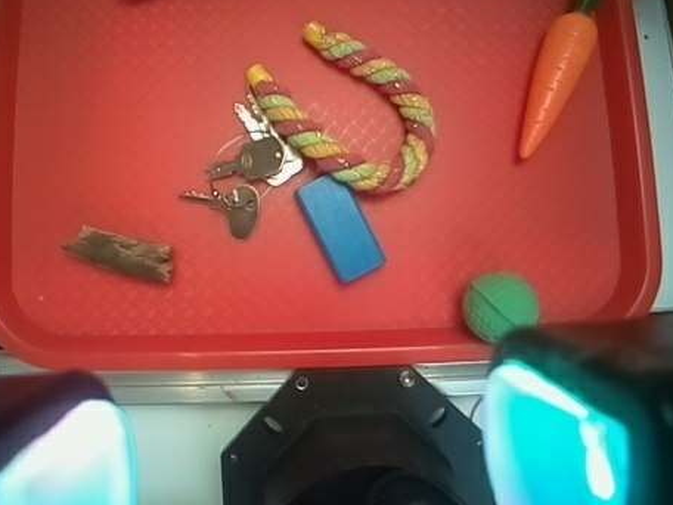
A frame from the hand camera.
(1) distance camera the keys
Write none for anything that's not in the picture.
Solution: It's 28.9 cm away.
